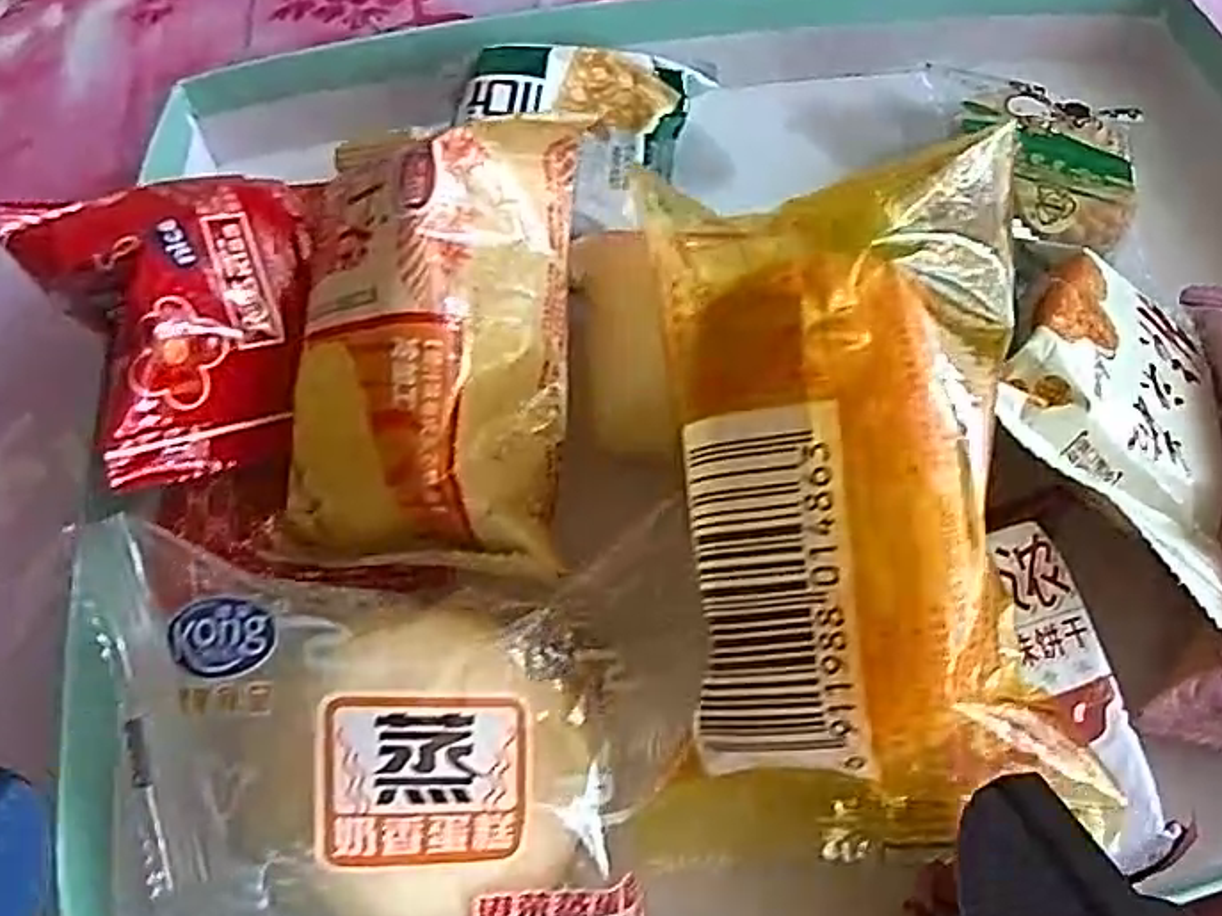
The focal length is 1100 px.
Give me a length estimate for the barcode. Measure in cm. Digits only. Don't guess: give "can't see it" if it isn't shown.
4.8
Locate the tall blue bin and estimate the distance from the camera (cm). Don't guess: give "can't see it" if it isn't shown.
can't see it
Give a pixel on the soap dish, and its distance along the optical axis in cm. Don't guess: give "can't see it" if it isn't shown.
can't see it
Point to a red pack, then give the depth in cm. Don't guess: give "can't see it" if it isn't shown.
column 191, row 324, 19.5 centimetres
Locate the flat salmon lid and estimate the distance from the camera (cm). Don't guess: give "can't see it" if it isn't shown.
can't see it
